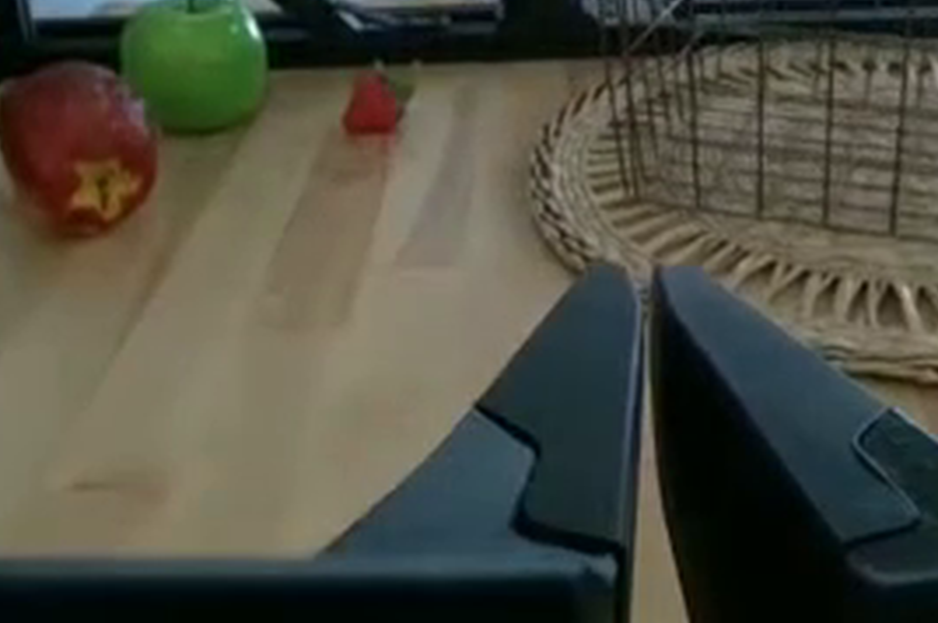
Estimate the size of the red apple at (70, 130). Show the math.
Actual size: about 8.2 cm
Edges: (44, 68), (111, 225)
Size in pixels = sqrt((111 - 44)^2 + (225 - 68)^2) = 171 px
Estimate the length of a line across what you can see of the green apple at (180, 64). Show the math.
Actual size: about 7.6 cm
Edges: (120, 64), (264, 64)
Size in pixels = 264 - 120 = 144 px
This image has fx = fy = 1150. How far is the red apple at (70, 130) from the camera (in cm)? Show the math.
Distance = focal length * actual size / size in pixels = 1150 * 8.2 / 171 = 55.1 cm
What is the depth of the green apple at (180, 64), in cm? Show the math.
Distance = focal length * actual size / size in pixels = 1150 * 7.6 / 144 = 60.7 cm
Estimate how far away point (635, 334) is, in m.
0.089
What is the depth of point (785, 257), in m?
0.471
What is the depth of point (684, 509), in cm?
9.1
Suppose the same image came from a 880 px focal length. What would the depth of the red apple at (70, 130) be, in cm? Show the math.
Distance = focal length * actual size / size in pixels = 880 * 8.2 / 171 = 42.2 cm
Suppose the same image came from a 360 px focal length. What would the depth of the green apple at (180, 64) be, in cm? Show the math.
Distance = focal length * actual size / size in pixels = 360 * 7.6 / 144 = 19.0 cm
